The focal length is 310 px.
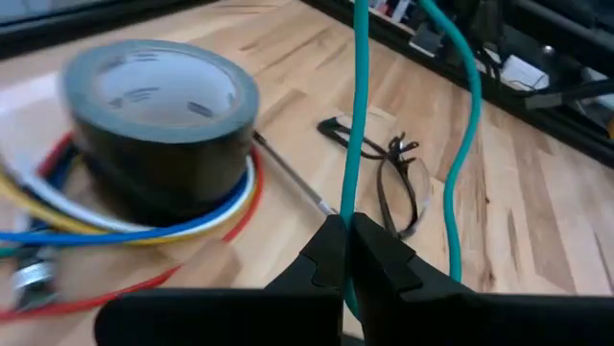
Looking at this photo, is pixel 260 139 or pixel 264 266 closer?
pixel 264 266

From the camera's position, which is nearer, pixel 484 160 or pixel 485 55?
pixel 484 160

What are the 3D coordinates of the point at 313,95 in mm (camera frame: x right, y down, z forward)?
(4, -97, 374)

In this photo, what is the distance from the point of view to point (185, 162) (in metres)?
0.165

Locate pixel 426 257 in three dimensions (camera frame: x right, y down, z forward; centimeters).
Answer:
(9.9, 6.9, 26.3)

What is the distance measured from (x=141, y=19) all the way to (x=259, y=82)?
0.155 meters

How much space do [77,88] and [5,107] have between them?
0.121 meters

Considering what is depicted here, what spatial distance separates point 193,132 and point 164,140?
16 mm

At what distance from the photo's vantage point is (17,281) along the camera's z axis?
0.465ft

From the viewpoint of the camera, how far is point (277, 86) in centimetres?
36.1

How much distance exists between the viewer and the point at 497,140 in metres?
0.462

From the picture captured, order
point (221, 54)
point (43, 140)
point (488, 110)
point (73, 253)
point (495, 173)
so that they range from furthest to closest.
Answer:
point (488, 110), point (495, 173), point (221, 54), point (43, 140), point (73, 253)

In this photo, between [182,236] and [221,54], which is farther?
[221,54]

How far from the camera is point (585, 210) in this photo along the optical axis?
0.413 meters

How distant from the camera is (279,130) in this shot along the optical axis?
310 mm

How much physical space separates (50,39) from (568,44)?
1.013 m

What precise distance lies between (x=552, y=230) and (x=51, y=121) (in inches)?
19.64

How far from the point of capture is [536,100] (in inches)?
20.65

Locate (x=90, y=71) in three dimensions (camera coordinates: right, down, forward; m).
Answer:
(-0.123, -0.059, 0.172)

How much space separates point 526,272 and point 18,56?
0.491m

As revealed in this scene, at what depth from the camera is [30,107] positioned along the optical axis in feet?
0.756

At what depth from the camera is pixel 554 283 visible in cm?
29.5

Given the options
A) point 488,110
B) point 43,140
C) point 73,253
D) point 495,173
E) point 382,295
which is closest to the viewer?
point 382,295
